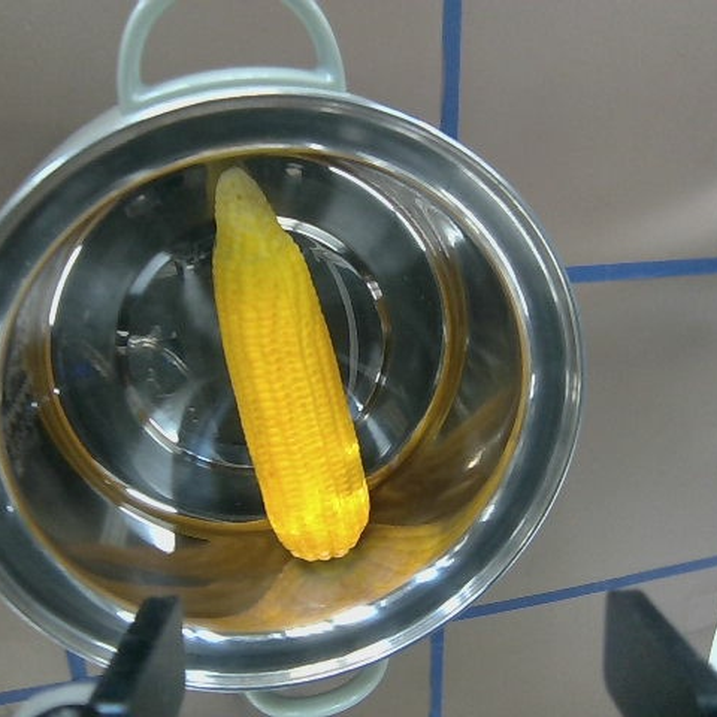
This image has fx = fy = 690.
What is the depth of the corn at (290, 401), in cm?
31.2
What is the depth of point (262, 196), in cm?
28.0
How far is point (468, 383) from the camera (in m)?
0.325
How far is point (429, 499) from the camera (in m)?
0.330
